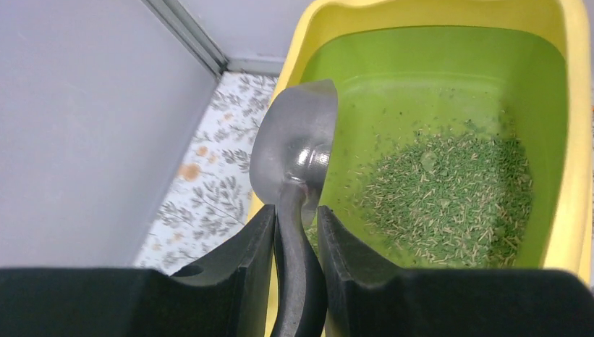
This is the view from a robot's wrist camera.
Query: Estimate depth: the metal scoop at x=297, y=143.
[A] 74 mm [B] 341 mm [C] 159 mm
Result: [C] 159 mm
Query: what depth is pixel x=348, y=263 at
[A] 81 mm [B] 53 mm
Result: [A] 81 mm
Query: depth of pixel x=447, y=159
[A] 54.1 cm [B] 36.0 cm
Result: [B] 36.0 cm
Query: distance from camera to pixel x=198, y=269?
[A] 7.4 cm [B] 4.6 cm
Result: [A] 7.4 cm
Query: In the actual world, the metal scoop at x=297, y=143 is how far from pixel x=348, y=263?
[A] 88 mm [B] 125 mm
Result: [A] 88 mm
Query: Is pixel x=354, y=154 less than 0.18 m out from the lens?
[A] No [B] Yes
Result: [A] No
